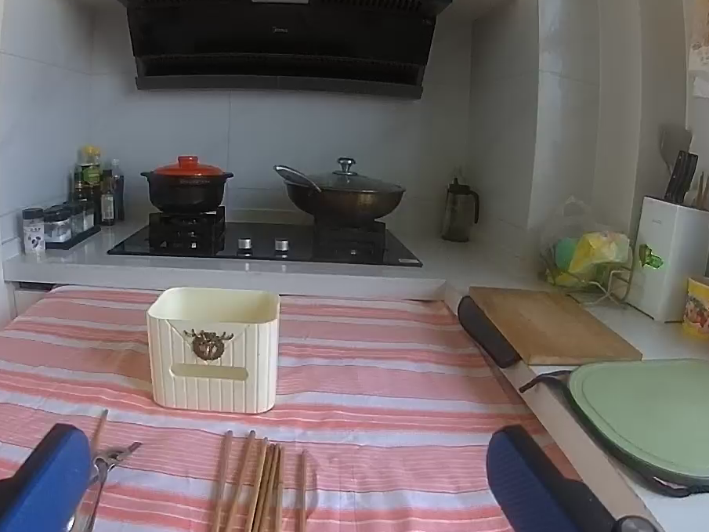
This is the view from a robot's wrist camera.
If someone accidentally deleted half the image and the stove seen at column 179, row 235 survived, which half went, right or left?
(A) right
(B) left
A
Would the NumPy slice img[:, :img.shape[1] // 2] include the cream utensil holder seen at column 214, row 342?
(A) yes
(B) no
A
